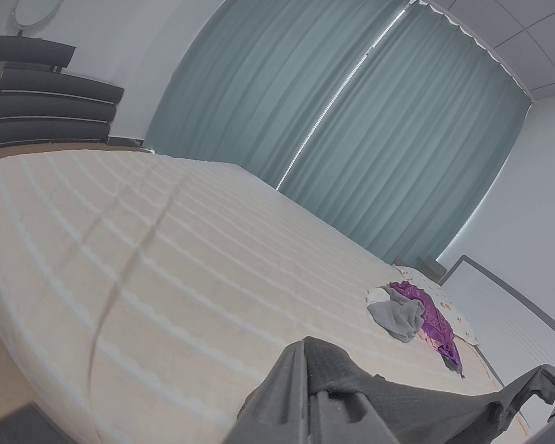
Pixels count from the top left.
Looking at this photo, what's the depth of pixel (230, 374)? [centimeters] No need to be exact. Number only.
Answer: 22
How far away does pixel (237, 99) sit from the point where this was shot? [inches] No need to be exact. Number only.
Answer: 67
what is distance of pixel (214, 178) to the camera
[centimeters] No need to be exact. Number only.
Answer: 92
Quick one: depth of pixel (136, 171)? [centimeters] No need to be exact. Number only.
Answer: 55
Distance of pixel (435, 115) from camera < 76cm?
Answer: Nope.
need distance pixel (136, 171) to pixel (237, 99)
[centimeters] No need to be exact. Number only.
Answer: 151
